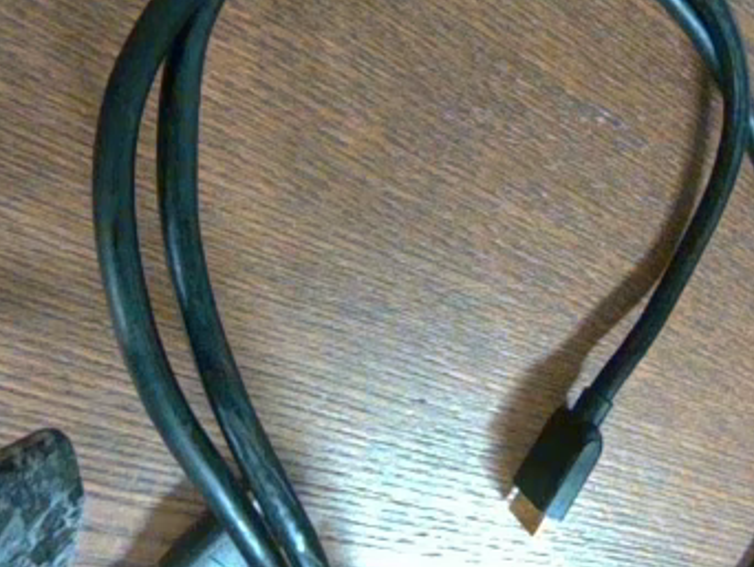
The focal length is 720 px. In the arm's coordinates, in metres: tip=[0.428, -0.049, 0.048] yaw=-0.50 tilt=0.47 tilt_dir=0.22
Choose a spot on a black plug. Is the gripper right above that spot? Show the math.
Black plug: pixel (565, 451)
Where the gripper would land: (335, 346)
Gap right in the image ≈ 0.052 m
Gap up in the image ≈ -0.029 m
Image right, in the arm's axes = (cos(yaw), sin(yaw)) = (cos(-0.50), sin(-0.50)) = (0.878, -0.479)
Image up, in the arm's axes = (-sin(yaw), cos(yaw)) = (0.479, 0.878)
Move = gap right × image right + gap up × image up = 0.052 × (0.878, -0.479) + (-0.029) × (0.479, 0.878) = (0.032, -0.050) m
New position = tip + move = (0.428, -0.049) + (0.032, -0.050) = (0.460, -0.099) m
Length of the move = √(0.032² + (-0.050)²) = 0.059 m
Lined up (within 0.02 m)? 0.059 ≥ 0.02, so no
